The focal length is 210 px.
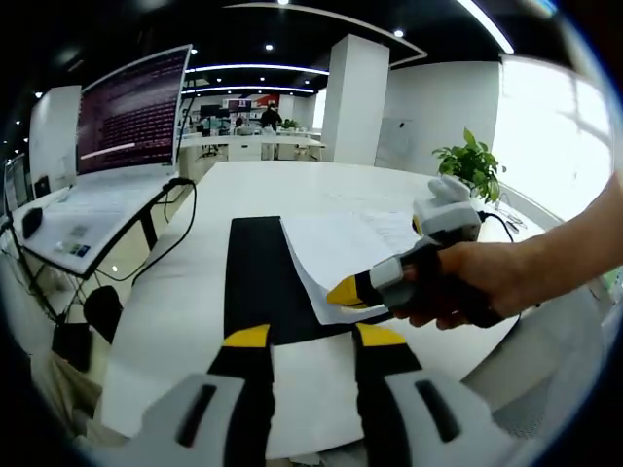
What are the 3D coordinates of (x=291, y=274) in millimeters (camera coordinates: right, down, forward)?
(-34, 64, 311)

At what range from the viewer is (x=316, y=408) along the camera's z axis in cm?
14.2

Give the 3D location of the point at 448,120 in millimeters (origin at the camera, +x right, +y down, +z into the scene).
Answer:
(1970, -1657, 2175)

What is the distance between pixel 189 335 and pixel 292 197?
483mm

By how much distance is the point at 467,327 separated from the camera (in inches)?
8.85

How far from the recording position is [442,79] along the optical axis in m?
2.048

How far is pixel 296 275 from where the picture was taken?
0.310 meters

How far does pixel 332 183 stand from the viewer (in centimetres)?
77.9

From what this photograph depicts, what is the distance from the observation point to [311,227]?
0.442m

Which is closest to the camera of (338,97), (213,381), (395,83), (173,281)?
(213,381)

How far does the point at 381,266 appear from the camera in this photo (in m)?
0.187

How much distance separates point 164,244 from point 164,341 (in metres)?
0.227

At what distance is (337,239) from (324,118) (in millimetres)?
3189

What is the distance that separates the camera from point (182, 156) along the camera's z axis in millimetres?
2404

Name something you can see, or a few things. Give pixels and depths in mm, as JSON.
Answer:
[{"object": "folder", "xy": [254, 272], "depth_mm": 304}]

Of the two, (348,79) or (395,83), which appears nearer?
(348,79)

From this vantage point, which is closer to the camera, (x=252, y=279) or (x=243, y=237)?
(x=252, y=279)

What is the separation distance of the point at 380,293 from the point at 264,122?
4693 mm
